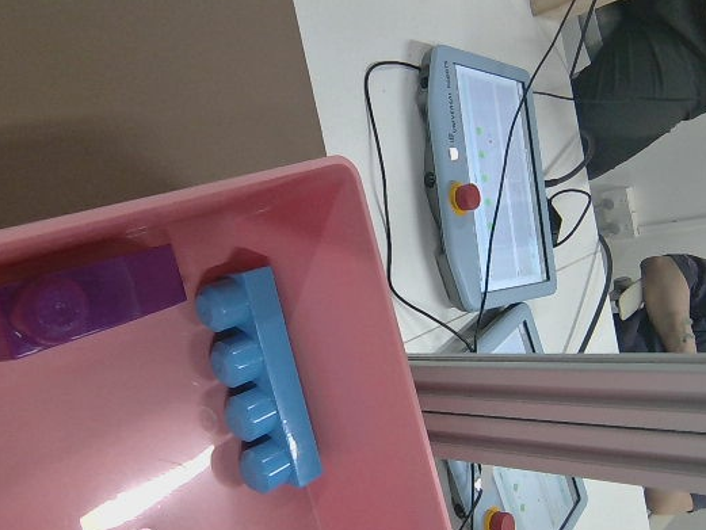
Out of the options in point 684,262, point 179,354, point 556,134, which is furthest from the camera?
point 684,262

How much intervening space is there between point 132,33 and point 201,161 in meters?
0.078

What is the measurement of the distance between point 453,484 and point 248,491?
14.29 inches

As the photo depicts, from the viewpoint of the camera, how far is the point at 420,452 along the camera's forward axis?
0.336 m

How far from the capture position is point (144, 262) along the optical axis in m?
0.304

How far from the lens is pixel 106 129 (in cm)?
33.0

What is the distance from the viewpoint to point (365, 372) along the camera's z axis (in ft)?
1.131

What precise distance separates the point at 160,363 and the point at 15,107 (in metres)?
0.144

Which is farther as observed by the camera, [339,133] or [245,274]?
[339,133]

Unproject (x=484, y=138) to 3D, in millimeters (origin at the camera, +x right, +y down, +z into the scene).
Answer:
(155, -149, 751)

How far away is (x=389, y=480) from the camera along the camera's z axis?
1.167 feet

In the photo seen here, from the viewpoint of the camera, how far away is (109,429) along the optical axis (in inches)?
12.22

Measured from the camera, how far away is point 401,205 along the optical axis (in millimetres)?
677

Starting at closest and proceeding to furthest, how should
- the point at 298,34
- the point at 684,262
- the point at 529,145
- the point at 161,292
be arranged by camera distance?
the point at 161,292 < the point at 298,34 < the point at 529,145 < the point at 684,262

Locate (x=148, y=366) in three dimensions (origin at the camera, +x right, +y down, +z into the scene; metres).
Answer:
(-0.108, 0.054, 0.330)

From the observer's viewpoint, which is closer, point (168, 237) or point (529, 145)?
point (168, 237)

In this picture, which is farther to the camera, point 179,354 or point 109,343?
point 179,354

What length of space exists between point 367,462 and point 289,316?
0.096 metres

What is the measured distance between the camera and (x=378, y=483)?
1.187 feet

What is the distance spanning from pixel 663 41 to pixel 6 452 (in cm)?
135.7

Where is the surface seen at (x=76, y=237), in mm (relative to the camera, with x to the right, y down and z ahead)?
(-110, -11, 250)

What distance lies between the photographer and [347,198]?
32.0 cm

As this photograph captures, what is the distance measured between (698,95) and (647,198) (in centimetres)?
98.4
